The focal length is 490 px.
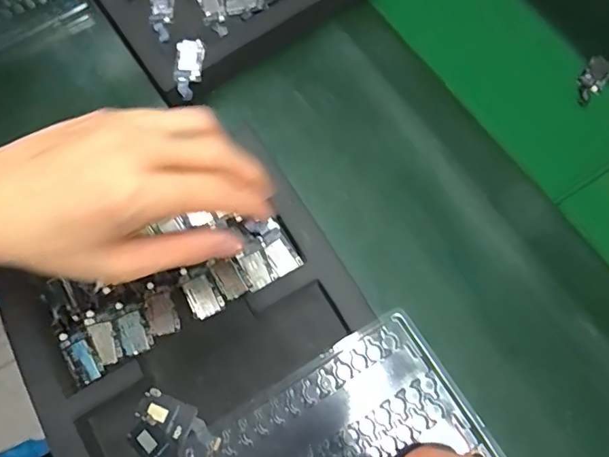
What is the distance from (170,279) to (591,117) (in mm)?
377

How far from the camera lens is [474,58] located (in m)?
0.461

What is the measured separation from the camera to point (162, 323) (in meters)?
0.352

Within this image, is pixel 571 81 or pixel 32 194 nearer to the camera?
pixel 32 194

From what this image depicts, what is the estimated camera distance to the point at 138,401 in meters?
0.335

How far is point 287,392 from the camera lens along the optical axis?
0.315 m

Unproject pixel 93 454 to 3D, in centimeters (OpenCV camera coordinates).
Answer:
(-13.7, 14.7, 32.0)

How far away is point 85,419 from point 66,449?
0.076 feet

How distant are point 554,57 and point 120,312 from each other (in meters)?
0.434

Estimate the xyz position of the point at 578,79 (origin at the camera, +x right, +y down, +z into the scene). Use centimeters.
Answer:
(24.6, -13.3, 44.0)

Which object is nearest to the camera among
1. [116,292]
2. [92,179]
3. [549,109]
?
[92,179]

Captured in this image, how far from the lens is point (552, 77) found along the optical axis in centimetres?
44.5

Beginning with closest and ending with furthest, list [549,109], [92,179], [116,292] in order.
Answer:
1. [92,179]
2. [116,292]
3. [549,109]

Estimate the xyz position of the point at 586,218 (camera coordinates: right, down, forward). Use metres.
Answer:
(0.227, -0.008, 0.394)

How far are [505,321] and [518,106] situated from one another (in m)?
0.196

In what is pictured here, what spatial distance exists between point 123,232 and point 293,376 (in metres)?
0.145

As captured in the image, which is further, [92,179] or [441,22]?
[441,22]

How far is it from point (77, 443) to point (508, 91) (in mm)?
440

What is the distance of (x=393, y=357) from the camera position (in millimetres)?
319

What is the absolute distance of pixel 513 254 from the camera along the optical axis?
380 mm

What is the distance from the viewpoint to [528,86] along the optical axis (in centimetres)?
44.6

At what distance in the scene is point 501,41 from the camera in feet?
1.516

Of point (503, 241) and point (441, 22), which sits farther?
point (441, 22)
